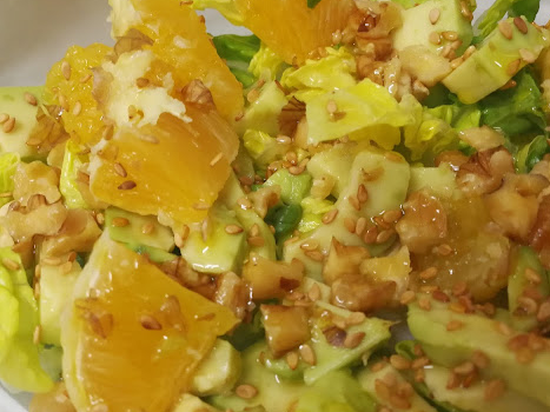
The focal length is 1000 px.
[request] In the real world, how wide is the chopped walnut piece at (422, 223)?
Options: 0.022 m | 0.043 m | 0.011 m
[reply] 0.011 m
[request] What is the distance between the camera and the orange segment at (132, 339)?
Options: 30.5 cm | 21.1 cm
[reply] 21.1 cm
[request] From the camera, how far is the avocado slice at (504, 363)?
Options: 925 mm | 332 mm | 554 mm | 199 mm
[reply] 199 mm
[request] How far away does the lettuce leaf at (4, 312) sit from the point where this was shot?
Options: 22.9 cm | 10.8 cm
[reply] 22.9 cm
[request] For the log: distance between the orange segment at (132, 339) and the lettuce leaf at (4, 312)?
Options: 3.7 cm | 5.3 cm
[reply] 3.7 cm
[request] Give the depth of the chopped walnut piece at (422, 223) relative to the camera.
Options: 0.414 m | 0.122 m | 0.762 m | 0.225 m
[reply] 0.225 m
